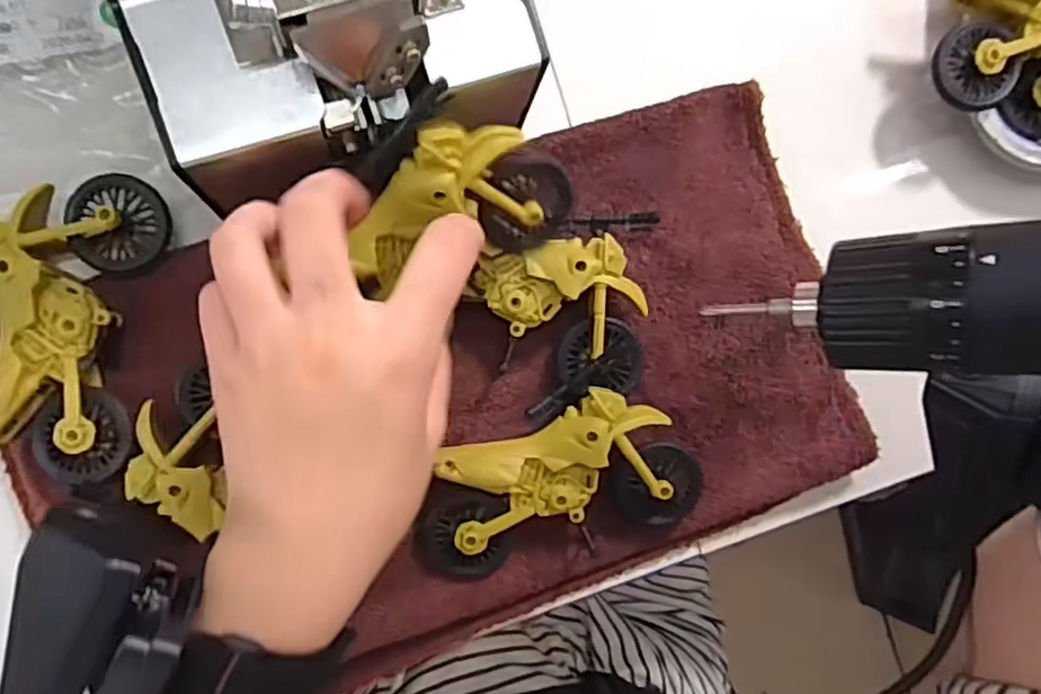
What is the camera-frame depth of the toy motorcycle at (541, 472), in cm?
29.8
